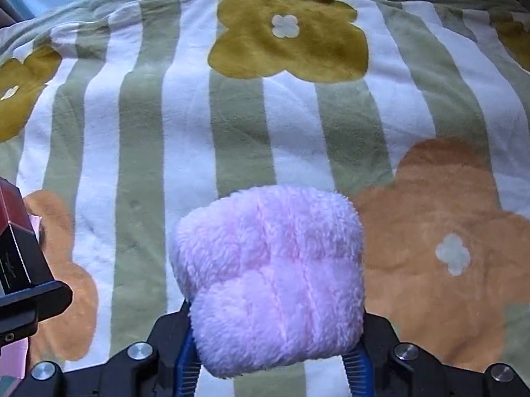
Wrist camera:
The real-world width of the fluffy pink cloth roll is close to 55 mm.
Seen from the camera, the fluffy pink cloth roll lies at a depth of 89 mm.
